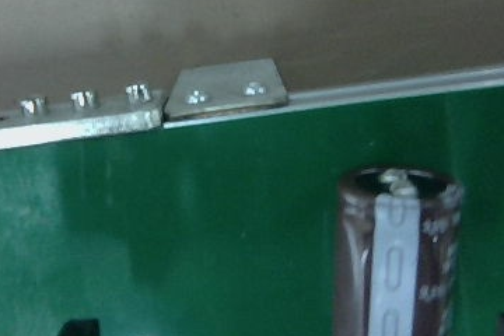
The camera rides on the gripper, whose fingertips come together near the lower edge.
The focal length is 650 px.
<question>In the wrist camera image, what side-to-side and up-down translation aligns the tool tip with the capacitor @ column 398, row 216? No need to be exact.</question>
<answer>1 inch right, 1 inch up.</answer>
